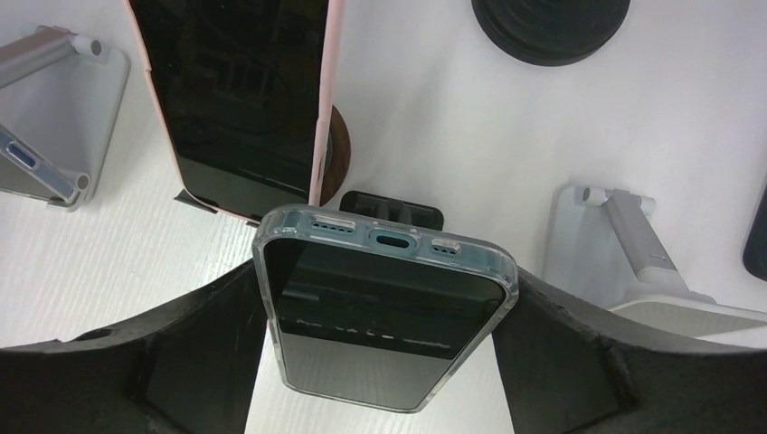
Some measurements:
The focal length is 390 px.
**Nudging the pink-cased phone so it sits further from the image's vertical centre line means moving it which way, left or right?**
Left

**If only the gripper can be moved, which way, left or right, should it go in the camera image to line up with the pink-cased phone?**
Left

